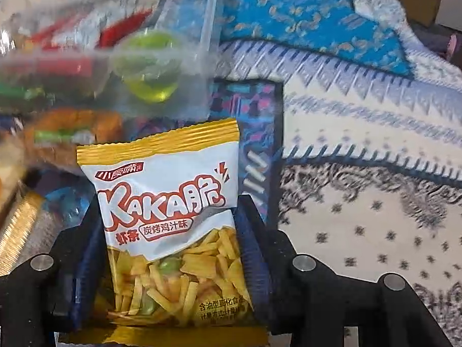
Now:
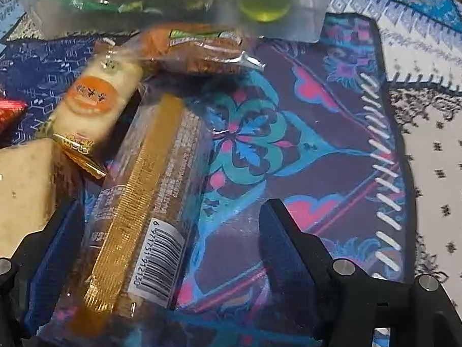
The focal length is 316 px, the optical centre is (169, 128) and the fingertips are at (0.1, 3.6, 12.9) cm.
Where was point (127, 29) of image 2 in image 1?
[36, 109]
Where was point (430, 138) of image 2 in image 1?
[317, 227]
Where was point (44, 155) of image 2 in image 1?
out of view
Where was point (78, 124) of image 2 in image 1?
out of view
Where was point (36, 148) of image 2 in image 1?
out of view
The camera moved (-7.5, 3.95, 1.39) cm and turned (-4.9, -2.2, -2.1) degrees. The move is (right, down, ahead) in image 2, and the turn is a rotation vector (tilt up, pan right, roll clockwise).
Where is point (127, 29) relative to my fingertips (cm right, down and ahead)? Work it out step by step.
Same point in image 1: (36, 109)
Lens distortion: too large to triangulate
Depth by eye ≈ 25.7 cm
Right of the camera ≈ -3.6 cm
Down from the camera ≈ -8.4 cm
Offset = (right, down, depth) - fingertips = (-3.6, -8.4, 25.7) - (0.1, 3.6, 12.9) = (-3.7, -12.0, 12.8) cm
Between the fingers? no
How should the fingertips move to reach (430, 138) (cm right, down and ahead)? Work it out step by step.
Same point in image 1: (317, 227)
Lens distortion: too large to triangulate
Depth by eye ≈ 14.7 cm
Right of the camera ≈ 16.4 cm
Down from the camera ≈ 0.6 cm
Offset = (right, down, depth) - fingertips = (16.4, 0.6, 14.7) - (0.1, 3.6, 12.9) = (16.3, -3.0, 1.8) cm
Between the fingers? no
